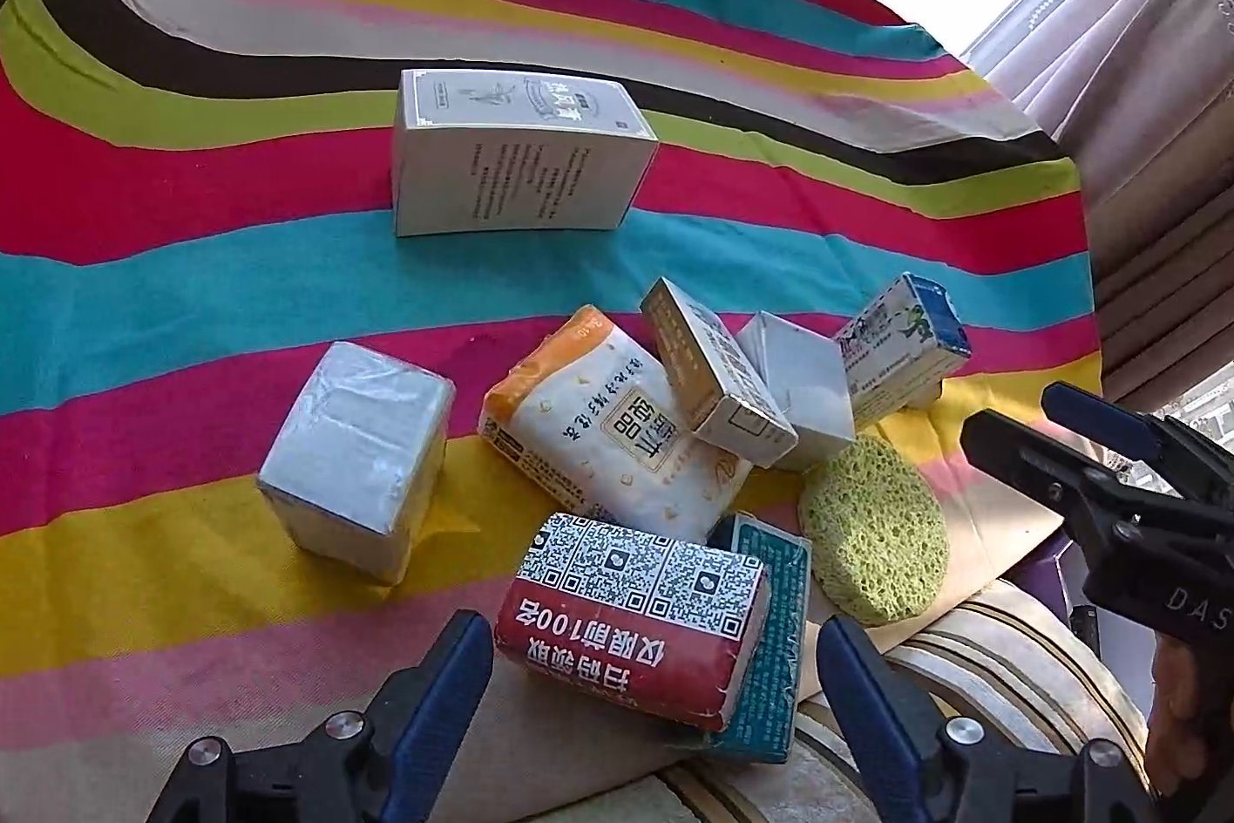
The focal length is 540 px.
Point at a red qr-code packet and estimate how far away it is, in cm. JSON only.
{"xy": [644, 621], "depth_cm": 11.3}
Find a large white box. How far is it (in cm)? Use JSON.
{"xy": [489, 149], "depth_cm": 15.3}
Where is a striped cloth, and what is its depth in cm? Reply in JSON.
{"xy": [252, 204], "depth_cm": 15.2}
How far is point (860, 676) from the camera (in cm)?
9.0
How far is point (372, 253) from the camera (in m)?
0.168
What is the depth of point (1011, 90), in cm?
44.0
